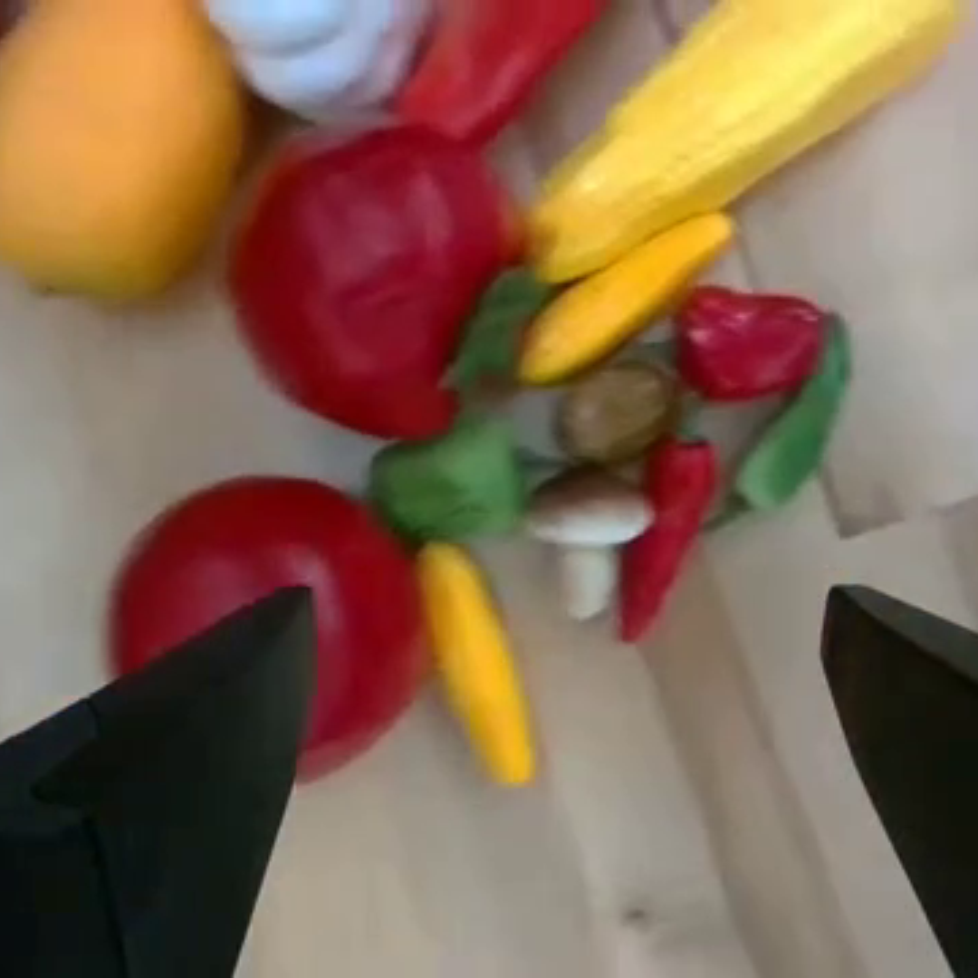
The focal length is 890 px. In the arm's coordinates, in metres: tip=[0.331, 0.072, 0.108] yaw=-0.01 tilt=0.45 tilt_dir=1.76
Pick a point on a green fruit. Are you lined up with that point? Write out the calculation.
Green fruit: at (444, 479)
Where the gripper would land: (594, 593)
Gap right in the picture ≈ -0.033 m
Gap up in the picture ≈ 0.026 m
Picture right, in the arm's axes = (cos(yaw), sin(yaw)) = (cos(-0.01), sin(-0.01)) = (1.000, -0.010)
Picture up, in the arm's axes = (-sin(yaw), cos(yaw)) = (0.010, 1.000)
Move = gap right · picture right + gap up · picture up = -0.033 · (1.000, -0.010) + 0.026 · (0.010, 1.000) = (-0.033, 0.026) m
Target = tip + move = (0.331, 0.072) + (-0.033, 0.026) = (0.298, 0.098) m
Length of the move = √((-0.033)² + 0.026²) = 0.042 m
Lined up (within 0.02 m)? 0.042 ≥ 0.02, so no
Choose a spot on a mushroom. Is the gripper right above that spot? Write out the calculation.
Mushroom: at (588, 514)
Where the gripper would land: (594, 593)
Gap right in the picture ≈ -0.001 m
Gap up in the picture ≈ 0.018 m
Picture right, in the arm's axes = (cos(yaw), sin(yaw)) = (cos(-0.01), sin(-0.01)) = (1.000, -0.010)
Picture up, in the arm's axes = (-sin(yaw), cos(yaw)) = (0.010, 1.000)
Move = gap right · picture right + gap up · picture up = -0.001 · (1.000, -0.010) + 0.018 · (0.010, 1.000) = (-0.001, 0.018) m
Target = tip + move = (0.331, 0.072) + (-0.001, 0.018) = (0.330, 0.090) m
Length of the move = √((-0.001)² + 0.018²) = 0.018 m
Lined up (within 0.02 m)? 0.018 < 0.02, so yes
